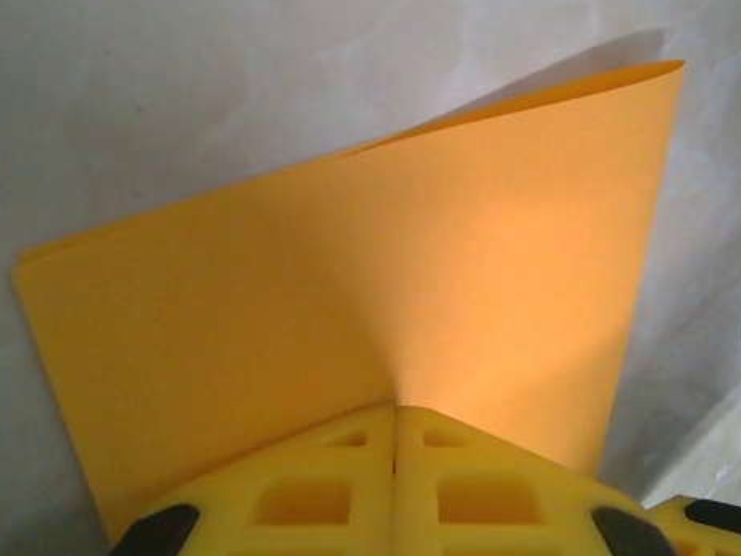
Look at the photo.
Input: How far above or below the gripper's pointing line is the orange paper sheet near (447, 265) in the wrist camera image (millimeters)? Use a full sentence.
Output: In the tool frame, the up-or-down offset from the tool line to the orange paper sheet near (447, 265) is 27 millimetres up.
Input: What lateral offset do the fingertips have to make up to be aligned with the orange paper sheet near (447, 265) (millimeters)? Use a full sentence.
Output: The left/right gap between the gripper fingers and the orange paper sheet near (447, 265) measures 7 millimetres to the right.
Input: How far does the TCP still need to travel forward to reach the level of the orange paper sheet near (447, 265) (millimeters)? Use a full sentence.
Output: Along where the gripper points, the separation between its tips and the orange paper sheet near (447, 265) is 5 millimetres.
